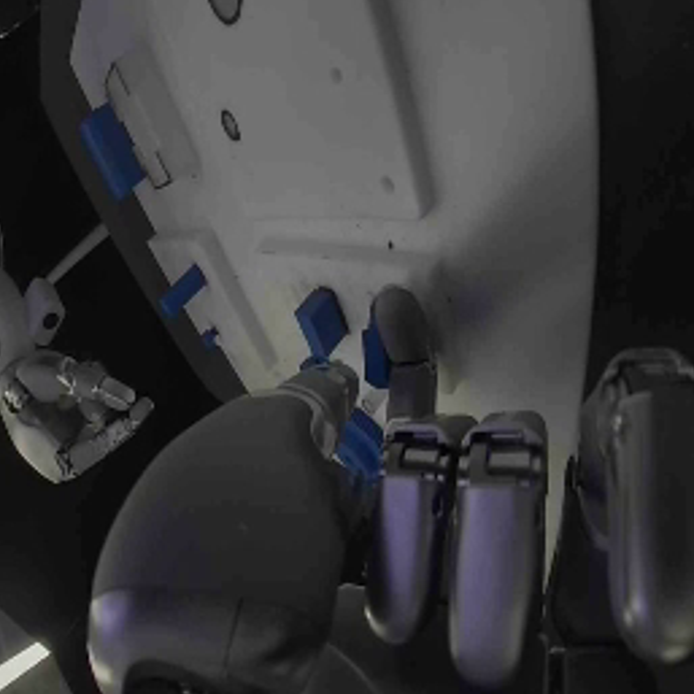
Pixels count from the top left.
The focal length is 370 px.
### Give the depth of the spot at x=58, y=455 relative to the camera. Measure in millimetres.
285 millimetres from the camera.

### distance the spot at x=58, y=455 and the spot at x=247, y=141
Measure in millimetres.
They're about 310 millimetres apart.

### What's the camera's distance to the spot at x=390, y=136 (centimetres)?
The camera is 10 centimetres from the spot at x=390, y=136.

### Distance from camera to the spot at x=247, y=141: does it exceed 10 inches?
no

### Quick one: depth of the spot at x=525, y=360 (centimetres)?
Somewhere near 13 centimetres.

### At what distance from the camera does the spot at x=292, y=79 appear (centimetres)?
That's 11 centimetres.

